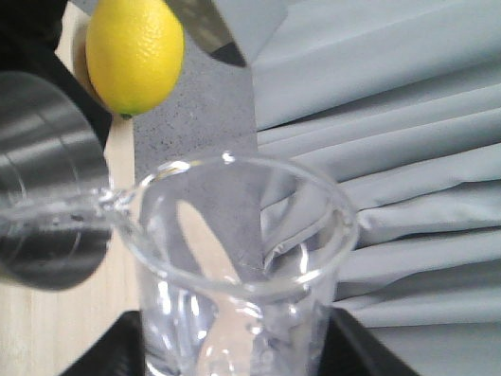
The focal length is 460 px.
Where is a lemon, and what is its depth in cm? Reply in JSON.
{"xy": [134, 38], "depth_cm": 28.1}
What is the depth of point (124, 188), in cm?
33.2
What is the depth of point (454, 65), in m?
0.59
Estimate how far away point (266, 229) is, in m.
0.12
